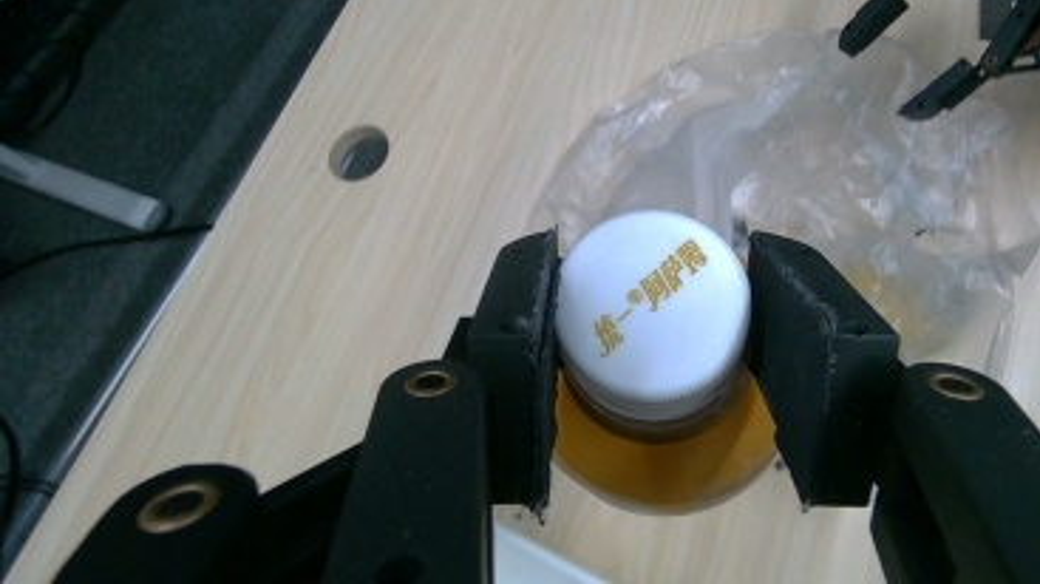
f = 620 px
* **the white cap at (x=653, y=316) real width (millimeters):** 28
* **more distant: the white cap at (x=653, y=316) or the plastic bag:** plastic bag
